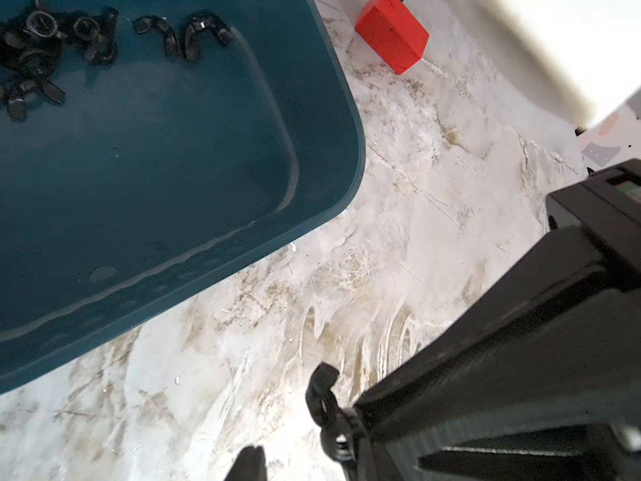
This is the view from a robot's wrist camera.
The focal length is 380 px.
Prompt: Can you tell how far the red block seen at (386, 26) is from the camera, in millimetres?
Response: 309 millimetres.

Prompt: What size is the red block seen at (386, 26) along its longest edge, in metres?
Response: 0.060 metres.

